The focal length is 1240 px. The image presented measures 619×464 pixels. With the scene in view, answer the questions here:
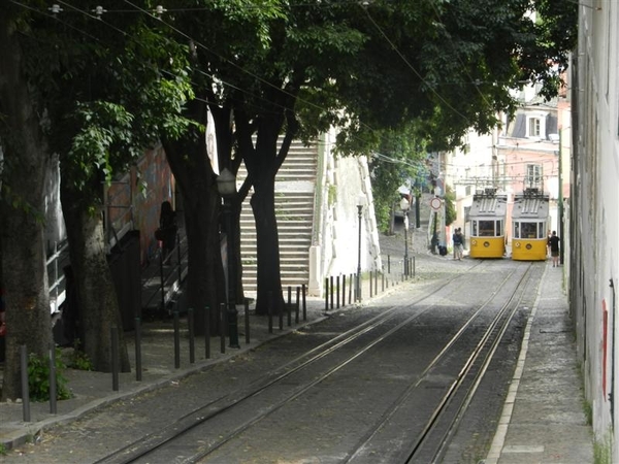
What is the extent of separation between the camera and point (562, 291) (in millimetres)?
39219

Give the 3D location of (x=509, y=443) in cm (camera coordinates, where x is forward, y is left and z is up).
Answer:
(1240, -200, -213)

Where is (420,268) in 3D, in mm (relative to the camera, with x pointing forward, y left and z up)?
(55031, -4938, -1631)

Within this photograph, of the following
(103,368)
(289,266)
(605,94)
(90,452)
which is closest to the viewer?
(605,94)

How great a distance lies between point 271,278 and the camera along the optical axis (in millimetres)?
28859

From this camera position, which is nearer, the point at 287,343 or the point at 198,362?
the point at 198,362

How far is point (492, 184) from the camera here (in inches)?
2872

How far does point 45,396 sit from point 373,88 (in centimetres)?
1142

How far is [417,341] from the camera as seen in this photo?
78.7 feet

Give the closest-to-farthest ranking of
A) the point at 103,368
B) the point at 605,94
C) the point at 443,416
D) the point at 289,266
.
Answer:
the point at 605,94 < the point at 443,416 < the point at 103,368 < the point at 289,266

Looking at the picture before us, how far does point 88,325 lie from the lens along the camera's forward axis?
1747cm

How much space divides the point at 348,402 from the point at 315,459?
12.5 ft

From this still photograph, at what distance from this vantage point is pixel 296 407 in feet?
50.2

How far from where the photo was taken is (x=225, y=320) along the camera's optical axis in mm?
22203

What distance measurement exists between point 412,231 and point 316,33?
51.2 metres

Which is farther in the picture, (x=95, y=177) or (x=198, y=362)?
(x=198, y=362)

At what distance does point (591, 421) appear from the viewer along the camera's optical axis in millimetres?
13359

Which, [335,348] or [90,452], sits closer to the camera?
[90,452]

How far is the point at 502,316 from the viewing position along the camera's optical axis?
30.9m

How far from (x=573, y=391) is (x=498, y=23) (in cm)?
908

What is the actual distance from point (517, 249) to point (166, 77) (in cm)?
4561

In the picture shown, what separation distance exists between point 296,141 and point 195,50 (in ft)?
80.4

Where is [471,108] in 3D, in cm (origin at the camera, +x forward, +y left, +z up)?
(2680, -352, 267)
